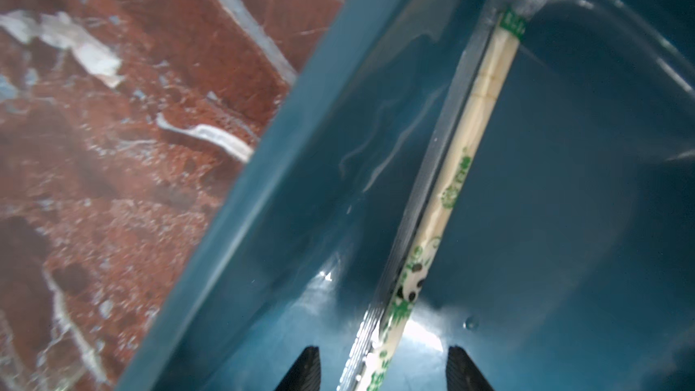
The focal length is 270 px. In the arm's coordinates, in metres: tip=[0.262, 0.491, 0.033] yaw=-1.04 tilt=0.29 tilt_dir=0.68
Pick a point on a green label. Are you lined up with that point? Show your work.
Green label: at (513, 22)
Spot straight below the gripper: (384, 341)
Error right in the picture ≈ 0.039 m
Error up in the picture ≈ 0.102 m
Picture right, in the arm's axes = (cos(yaw), sin(yaw)) = (cos(-1.04), sin(-1.04)) = (0.506, -0.862)
Picture up, in the arm's axes = (-sin(yaw), cos(yaw)) = (0.862, 0.506)
Move = error right · picture right + error up · picture up = 0.039 · (0.506, -0.862) + 0.102 · (0.862, 0.506) = (0.108, 0.018) m
Goal = tip + move = (0.262, 0.491) + (0.108, 0.018) = (0.370, 0.509) m
Length of the move = √(0.108² + 0.018²) = 0.109 m
Lined up (within 0.02 m)? 0.109 ≥ 0.02, so no
